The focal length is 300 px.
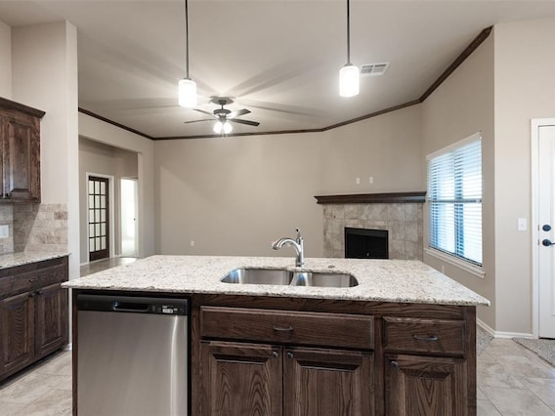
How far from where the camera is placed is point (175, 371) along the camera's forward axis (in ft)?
4.98

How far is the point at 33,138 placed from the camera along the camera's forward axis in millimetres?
2670

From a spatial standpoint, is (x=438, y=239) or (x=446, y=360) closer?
(x=446, y=360)

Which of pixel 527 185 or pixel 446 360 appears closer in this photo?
pixel 446 360

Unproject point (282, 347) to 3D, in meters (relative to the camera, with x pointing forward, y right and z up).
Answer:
(1.47, 0.02, -0.68)

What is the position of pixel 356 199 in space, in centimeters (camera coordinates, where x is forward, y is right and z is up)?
(546, 141, 15)

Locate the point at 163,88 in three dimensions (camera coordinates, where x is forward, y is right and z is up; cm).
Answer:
(416, -161, 168)

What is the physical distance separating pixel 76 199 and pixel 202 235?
4133mm

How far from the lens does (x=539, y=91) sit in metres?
2.92

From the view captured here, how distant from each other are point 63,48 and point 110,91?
1564mm

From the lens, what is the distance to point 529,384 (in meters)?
2.24

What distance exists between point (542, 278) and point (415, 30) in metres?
2.65

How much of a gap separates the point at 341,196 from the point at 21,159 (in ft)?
15.4

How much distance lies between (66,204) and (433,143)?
15.2 feet

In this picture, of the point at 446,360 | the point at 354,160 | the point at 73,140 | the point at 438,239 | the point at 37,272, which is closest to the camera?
the point at 446,360

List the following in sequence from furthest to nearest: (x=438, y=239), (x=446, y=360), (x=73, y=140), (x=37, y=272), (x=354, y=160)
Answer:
(x=354, y=160) > (x=438, y=239) > (x=73, y=140) > (x=37, y=272) > (x=446, y=360)

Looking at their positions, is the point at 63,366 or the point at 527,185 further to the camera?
the point at 527,185

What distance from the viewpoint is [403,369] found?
1403mm

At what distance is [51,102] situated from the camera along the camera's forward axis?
2720 mm

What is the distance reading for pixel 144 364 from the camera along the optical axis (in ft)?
5.02

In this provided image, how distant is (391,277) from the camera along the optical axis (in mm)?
1762

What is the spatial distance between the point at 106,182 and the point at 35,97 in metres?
4.72

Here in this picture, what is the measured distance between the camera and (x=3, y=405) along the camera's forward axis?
193 cm
